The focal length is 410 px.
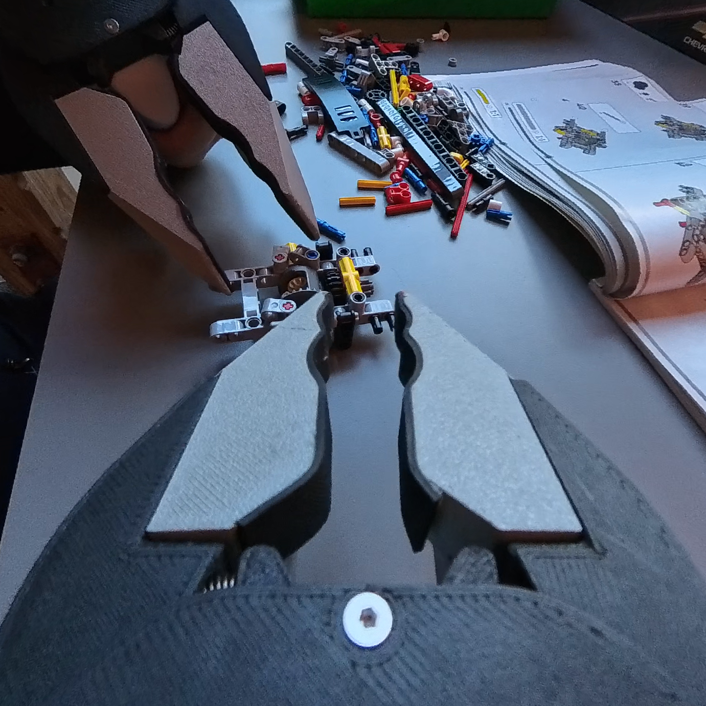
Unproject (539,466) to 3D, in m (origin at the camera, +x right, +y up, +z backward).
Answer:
(0.034, -0.020, -0.074)

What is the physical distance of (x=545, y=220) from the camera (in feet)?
0.852

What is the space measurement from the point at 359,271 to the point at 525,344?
0.307ft

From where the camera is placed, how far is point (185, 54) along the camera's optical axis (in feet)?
0.581

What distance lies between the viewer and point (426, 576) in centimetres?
15.4

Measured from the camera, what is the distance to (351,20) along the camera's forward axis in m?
0.417

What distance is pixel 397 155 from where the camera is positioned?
28.4 centimetres

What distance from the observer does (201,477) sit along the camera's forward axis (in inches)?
2.88

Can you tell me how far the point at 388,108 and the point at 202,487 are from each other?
316 millimetres

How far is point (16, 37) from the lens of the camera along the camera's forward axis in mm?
162

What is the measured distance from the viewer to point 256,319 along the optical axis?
19.1 centimetres

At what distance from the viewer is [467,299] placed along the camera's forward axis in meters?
0.224

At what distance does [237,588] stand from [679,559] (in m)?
0.064

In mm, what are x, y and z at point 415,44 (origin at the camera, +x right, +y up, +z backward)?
(59, 291, -373)

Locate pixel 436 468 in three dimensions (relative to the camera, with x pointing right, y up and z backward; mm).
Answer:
(15, -20, -74)

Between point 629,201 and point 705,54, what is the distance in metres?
0.339
